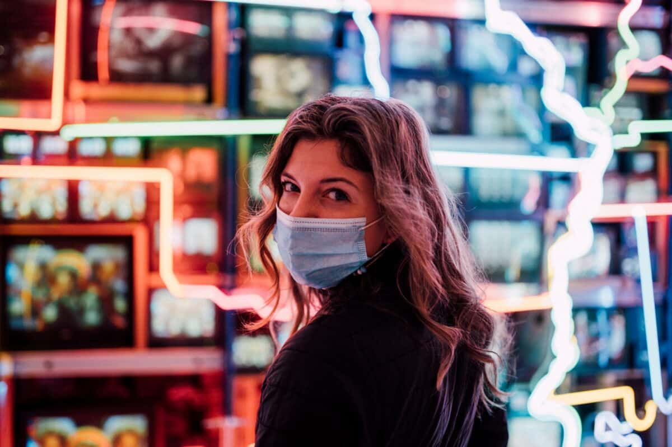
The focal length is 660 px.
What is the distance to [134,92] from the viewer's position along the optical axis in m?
2.70

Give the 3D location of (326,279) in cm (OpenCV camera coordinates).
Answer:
(-2, 11, 123)

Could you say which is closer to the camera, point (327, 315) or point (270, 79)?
point (327, 315)

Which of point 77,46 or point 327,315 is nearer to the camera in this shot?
point 327,315

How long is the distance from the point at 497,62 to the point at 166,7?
1.50m

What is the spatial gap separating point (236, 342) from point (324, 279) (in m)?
1.78

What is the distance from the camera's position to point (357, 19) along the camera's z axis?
237cm

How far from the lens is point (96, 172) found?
242 centimetres

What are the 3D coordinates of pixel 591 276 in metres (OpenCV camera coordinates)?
(1.23, 0.26, 3.17)

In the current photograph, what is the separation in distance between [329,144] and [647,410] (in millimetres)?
2179

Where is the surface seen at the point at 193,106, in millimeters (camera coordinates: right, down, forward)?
(-598, -491, 2758)

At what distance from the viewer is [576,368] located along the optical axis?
3.12 m

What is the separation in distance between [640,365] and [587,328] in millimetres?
331

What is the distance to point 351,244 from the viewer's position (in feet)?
3.82

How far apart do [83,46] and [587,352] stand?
2.65 m

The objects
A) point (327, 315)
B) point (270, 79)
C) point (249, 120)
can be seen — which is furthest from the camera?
point (270, 79)

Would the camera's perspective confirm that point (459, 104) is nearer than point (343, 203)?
No

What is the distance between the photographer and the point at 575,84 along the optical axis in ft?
10.2

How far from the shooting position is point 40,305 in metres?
2.68

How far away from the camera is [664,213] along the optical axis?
8.52ft

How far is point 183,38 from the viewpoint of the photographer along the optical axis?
108 inches

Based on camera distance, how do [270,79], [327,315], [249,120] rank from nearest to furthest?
[327,315], [249,120], [270,79]

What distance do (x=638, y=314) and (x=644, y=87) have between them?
1112 mm
